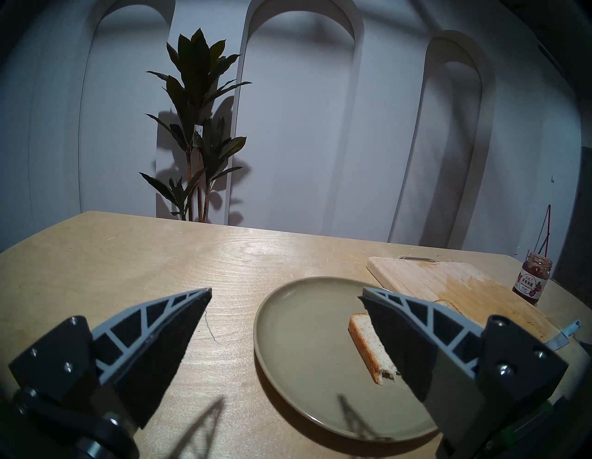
- what is the distance from camera to the surface at 335,56 minus the distance to the surface at 347,274
(a) 1.16 m
(b) 1.65 m
- a
- Would you say the surface at 465,151 or the surface at 242,91 is farther from the camera?
(a) the surface at 465,151
(b) the surface at 242,91
- a
- How far from the camera would you say the surface at 316,225 is?
(a) 3.74 m
(b) 1.90 m
(c) 0.96 m
(d) 7.37 m
- b
- Estimate how far from the lens the surface at 373,180 is.
(a) 0.60 m
(b) 0.36 m
(c) 0.99 m
(d) 1.64 m
- d
- does the camera sit more than 0.7 m from the surface at 134,110
(a) No
(b) Yes
- b
- How far apart are the surface at 373,180 and the surface at 316,225 in real space, point to point?
(a) 0.86 m
(b) 0.58 m
(c) 1.27 m
- b
